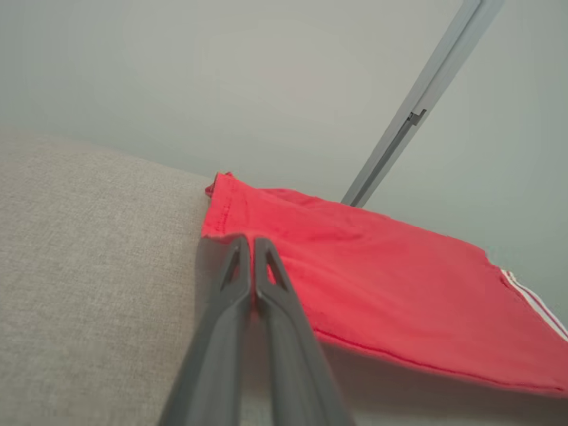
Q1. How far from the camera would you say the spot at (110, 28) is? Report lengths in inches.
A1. Around 18.5 in

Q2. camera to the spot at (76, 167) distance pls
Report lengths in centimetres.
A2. Around 26.7 cm

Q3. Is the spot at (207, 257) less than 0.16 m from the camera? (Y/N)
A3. N

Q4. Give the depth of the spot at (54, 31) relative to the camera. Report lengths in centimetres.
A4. Around 45.8 cm

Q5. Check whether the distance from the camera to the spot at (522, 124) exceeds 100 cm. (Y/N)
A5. N

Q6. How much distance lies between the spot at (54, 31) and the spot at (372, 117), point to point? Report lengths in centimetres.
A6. Around 60.3 cm

